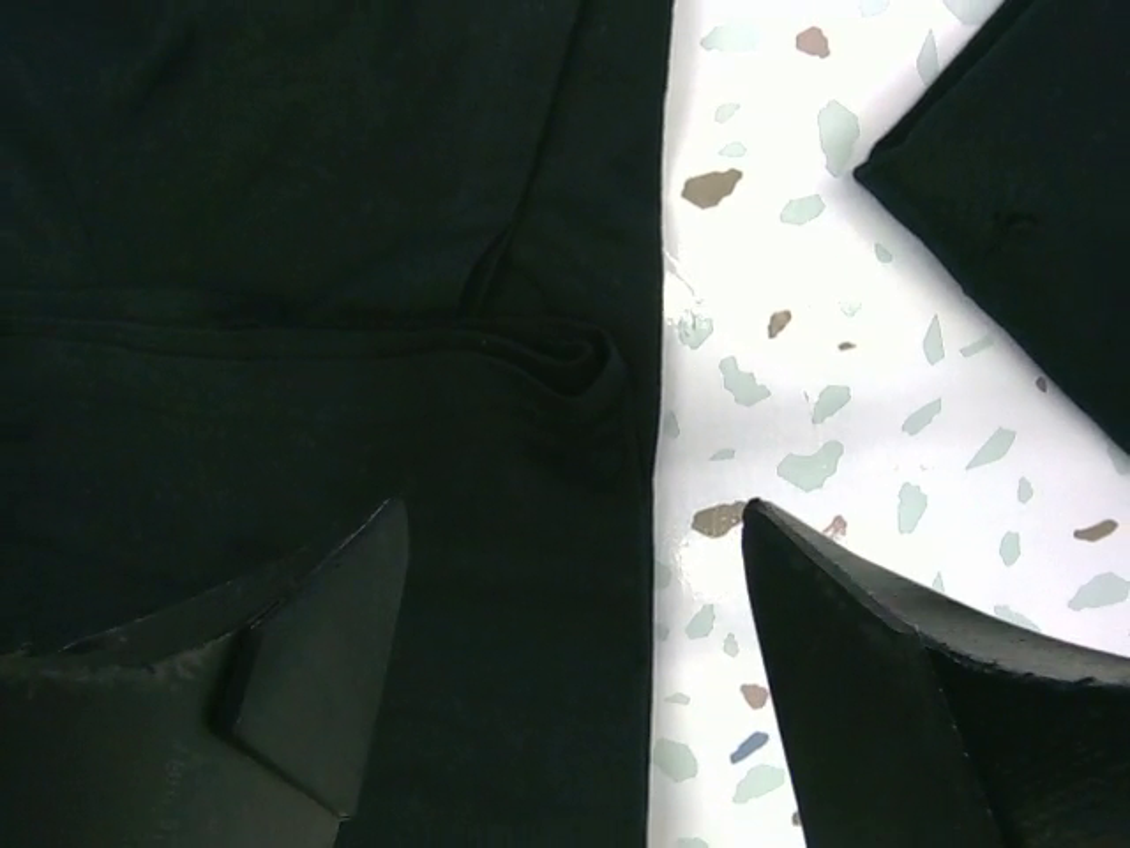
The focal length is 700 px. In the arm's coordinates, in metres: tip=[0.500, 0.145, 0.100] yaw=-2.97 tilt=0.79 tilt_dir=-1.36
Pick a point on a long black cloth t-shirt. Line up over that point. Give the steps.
Long black cloth t-shirt: at (331, 248)
Where the gripper would land: (584, 471)
Gap right in the image: about -0.078 m
Gap up in the image: about 0.069 m
Image right, in the arm's axes = (cos(yaw), sin(yaw)) = (cos(-2.97), sin(-2.97)) = (-0.985, -0.171)
Image up, in the arm's axes = (-sin(yaw), cos(yaw)) = (0.171, -0.985)
Move = gap right * image right + gap up * image up = -0.078 * (-0.985, -0.171) + 0.069 * (0.171, -0.985) = (0.089, -0.055) m
New position = tip + move = (0.500, 0.145) + (0.089, -0.055) = (0.589, 0.090) m
Length of the move = sqrt(0.089^2 + (-0.055)^2) = 0.105 m
Lined up to begin with (within 0.02 m)? 0.105 >= 0.02, so no
